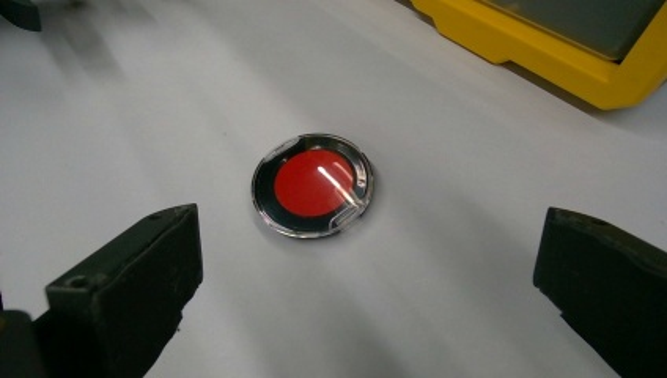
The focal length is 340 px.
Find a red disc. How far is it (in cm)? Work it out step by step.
Pixel: (313, 178)
Edges: (274, 183), (351, 183)
Size in the image = 351 − 274 = 77 px
True size ≈ 4.0 cm
Distance = focal length × true size ÷ size in the image = 340 × 4.0 ÷ 77 = 17.7 cm
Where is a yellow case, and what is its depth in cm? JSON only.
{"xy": [612, 84], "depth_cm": 17.2}
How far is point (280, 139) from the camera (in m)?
0.203
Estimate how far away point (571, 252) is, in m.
0.078
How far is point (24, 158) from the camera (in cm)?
21.7
